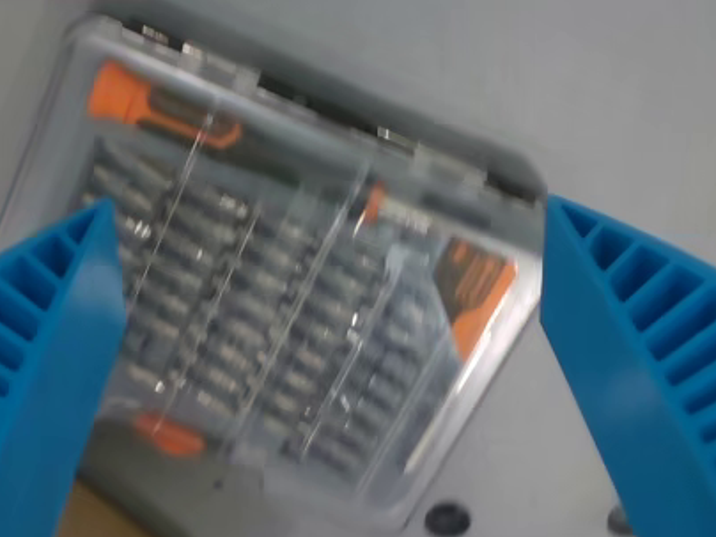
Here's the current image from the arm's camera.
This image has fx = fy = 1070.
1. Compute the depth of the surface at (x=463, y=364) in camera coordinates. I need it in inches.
14.4 in.
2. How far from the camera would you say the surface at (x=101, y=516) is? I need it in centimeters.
40.2 cm.
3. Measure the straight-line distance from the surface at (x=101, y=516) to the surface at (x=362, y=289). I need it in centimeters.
13.7 cm.
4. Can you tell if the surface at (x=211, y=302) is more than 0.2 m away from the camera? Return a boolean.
True
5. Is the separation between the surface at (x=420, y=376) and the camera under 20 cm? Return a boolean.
False
